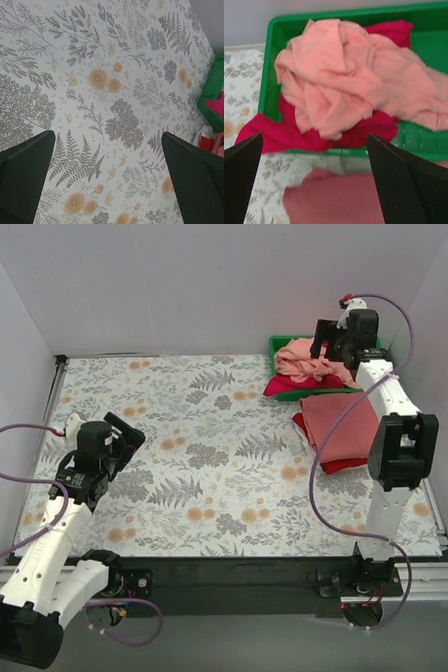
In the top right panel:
Horizontally, the green tray at pixel (438, 47) is offset from the gripper to the right.
I need to move sideways to line up with the magenta t-shirt at pixel (281, 135), and the move is 50 mm to the left.
The lateral correction needed for the salmon-pink t-shirt at pixel (354, 86) is to the right.
The approach-axis offset between the TCP and the salmon-pink t-shirt at pixel (354, 86) is 110 mm.
